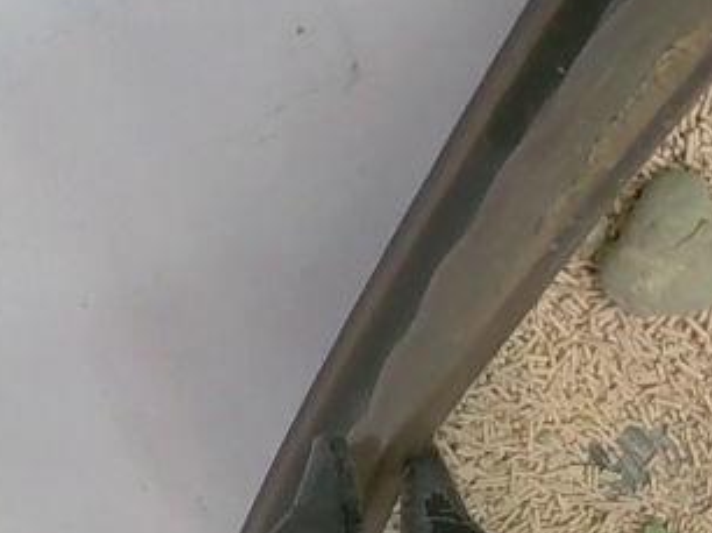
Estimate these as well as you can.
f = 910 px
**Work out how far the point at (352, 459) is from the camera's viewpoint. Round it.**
about 0.13 m

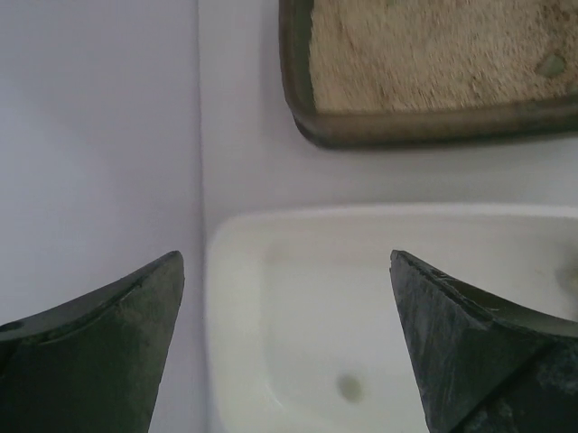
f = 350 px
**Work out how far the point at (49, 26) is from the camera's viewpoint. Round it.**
about 0.40 m

